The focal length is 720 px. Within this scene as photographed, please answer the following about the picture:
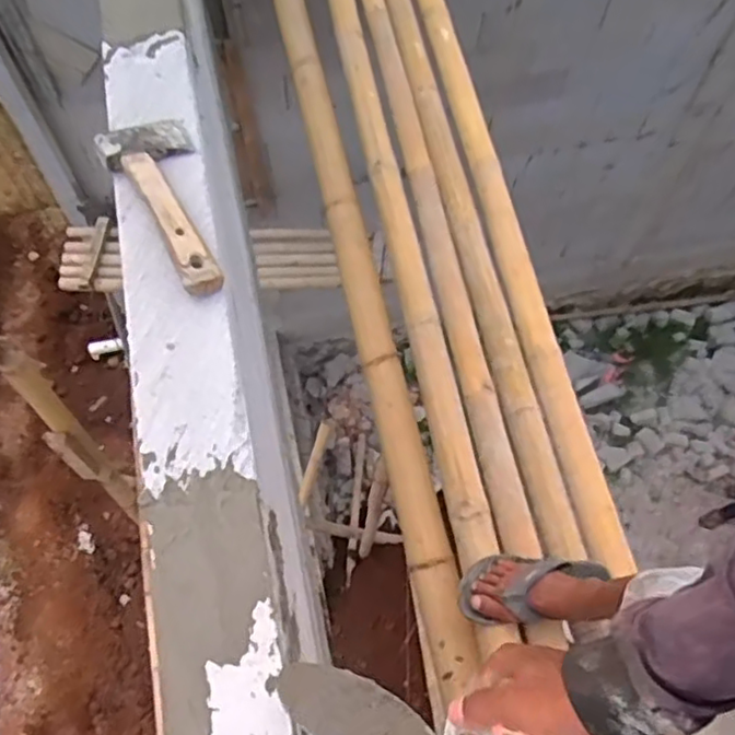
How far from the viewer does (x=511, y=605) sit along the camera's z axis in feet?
3.75

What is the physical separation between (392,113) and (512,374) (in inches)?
29.18

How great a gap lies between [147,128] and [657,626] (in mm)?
686

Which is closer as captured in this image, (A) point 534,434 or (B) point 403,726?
(B) point 403,726

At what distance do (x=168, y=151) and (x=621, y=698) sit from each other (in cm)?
67.3

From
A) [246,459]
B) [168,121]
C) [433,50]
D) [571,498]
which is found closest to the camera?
[246,459]

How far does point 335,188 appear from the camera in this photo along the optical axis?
167.7 centimetres

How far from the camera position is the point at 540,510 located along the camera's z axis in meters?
1.25

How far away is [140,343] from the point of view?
2.311 ft

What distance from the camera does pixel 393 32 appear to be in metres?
1.76

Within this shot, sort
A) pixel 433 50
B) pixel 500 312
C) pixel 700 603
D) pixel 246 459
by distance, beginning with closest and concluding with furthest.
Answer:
pixel 700 603
pixel 246 459
pixel 500 312
pixel 433 50

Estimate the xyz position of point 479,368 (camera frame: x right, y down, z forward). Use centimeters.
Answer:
(21.4, 0.1, 136.9)

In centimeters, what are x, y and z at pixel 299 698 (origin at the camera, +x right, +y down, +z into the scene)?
(-5.2, 25.2, 54.7)

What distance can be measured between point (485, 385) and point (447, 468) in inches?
7.05

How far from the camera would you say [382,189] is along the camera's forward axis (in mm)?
1583

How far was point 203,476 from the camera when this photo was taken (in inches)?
25.25

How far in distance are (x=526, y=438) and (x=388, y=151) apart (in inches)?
27.60

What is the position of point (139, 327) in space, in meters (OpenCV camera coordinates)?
(-0.227, -0.040, 0.713)

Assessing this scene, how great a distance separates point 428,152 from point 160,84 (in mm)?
854

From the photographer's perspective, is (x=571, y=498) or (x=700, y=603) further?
(x=571, y=498)

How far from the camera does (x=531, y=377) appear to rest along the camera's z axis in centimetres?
135.4

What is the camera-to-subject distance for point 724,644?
40.2 cm

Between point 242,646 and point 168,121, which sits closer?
point 242,646
